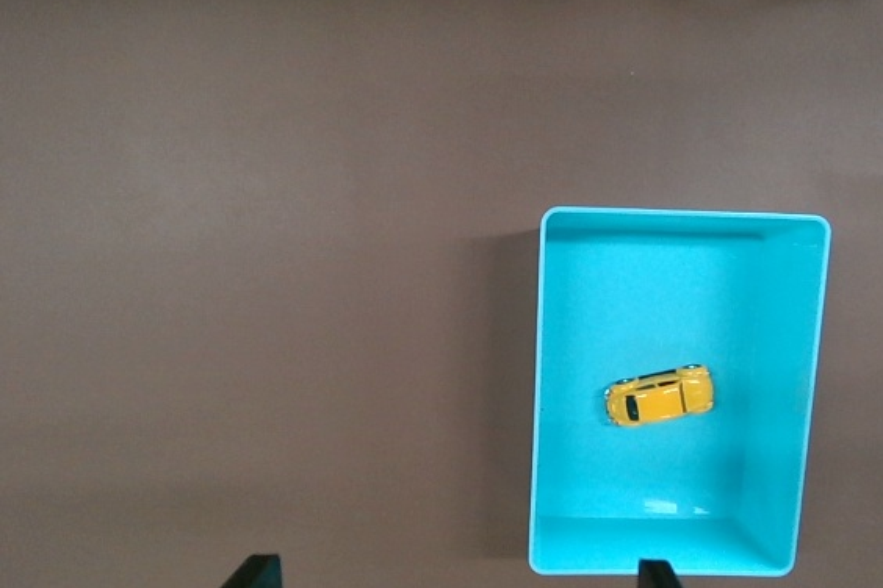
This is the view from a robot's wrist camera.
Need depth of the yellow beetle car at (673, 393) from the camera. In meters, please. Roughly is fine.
Depth: 0.57 m.

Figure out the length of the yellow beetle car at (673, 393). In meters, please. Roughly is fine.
I'd guess 0.10 m.

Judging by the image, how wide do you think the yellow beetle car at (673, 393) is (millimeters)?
Looks like 46 mm.

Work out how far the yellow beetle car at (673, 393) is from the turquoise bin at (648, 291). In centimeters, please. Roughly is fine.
Looks like 10 cm.

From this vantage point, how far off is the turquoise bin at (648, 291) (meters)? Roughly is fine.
Maybe 0.60 m.

